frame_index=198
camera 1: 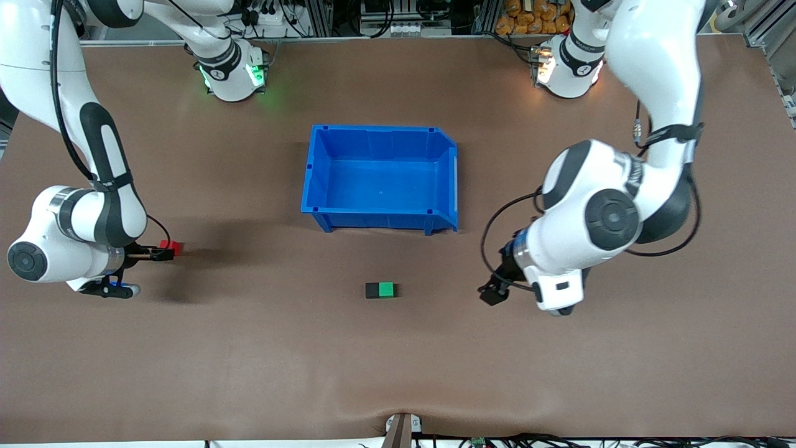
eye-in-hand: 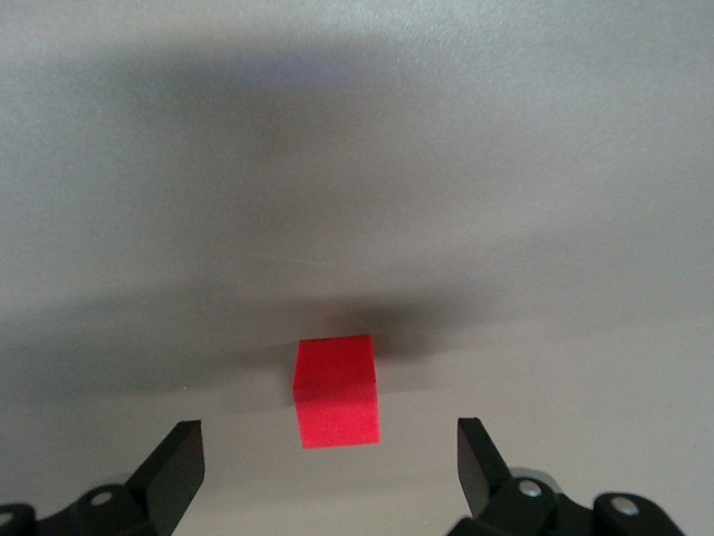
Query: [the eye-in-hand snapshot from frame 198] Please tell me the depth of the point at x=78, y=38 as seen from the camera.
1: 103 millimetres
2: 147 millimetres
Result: 2
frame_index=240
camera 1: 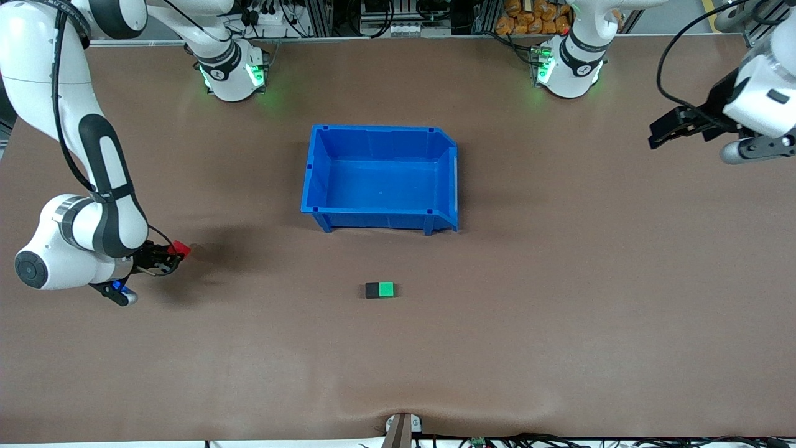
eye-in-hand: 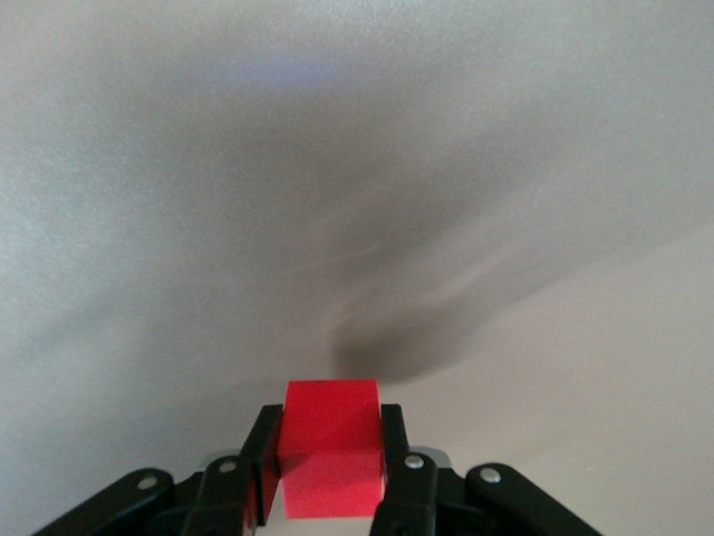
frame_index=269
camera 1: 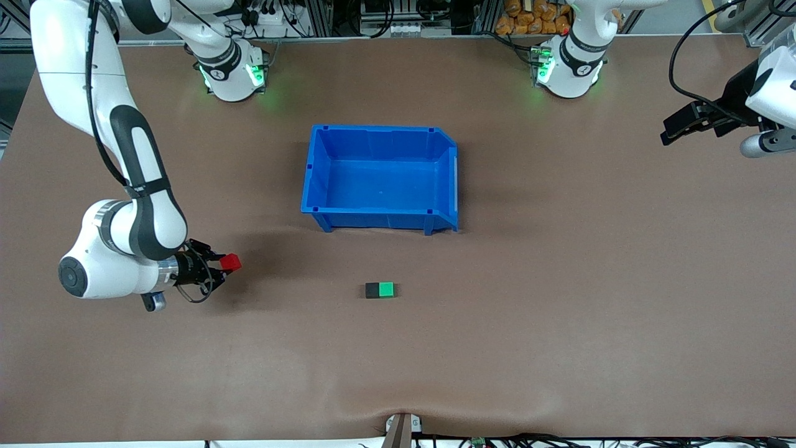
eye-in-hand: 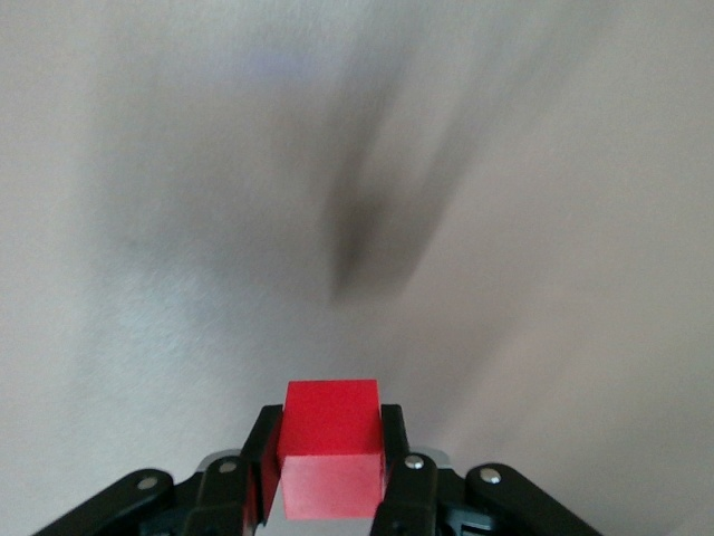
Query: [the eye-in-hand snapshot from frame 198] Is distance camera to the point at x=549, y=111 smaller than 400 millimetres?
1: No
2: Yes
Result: 2
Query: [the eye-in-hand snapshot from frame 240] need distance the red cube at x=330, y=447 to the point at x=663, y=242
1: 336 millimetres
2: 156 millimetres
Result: 2
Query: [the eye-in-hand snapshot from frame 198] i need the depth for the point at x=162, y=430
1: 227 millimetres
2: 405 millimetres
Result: 1
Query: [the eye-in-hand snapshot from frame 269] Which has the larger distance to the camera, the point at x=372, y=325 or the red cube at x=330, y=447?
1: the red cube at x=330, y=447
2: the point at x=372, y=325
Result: 2
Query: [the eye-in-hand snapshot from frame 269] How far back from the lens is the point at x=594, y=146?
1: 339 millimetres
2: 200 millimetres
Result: 2
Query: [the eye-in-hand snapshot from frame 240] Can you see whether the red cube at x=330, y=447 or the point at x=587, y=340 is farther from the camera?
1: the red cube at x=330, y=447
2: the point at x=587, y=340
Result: 2
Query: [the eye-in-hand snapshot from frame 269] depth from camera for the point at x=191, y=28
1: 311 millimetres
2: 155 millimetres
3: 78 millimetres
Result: 2
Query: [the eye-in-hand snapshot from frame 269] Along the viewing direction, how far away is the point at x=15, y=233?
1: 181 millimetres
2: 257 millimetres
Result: 1
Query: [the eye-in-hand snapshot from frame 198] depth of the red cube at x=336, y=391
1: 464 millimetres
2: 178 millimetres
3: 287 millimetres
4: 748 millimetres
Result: 2
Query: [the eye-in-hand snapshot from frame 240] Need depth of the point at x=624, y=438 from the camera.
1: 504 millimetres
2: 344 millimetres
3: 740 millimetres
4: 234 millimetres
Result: 4
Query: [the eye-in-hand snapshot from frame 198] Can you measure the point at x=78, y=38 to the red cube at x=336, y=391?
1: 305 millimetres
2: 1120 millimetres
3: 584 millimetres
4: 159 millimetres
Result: 4
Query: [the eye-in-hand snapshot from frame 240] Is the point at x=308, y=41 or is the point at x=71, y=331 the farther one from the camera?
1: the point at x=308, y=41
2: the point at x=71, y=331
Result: 2
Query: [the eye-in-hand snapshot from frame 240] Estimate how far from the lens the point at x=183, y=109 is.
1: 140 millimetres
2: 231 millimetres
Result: 1
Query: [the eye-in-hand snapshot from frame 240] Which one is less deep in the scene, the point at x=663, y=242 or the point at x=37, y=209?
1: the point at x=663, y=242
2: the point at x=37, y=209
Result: 2
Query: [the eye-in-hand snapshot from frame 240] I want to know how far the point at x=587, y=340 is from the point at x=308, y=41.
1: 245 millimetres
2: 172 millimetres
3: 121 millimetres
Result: 2
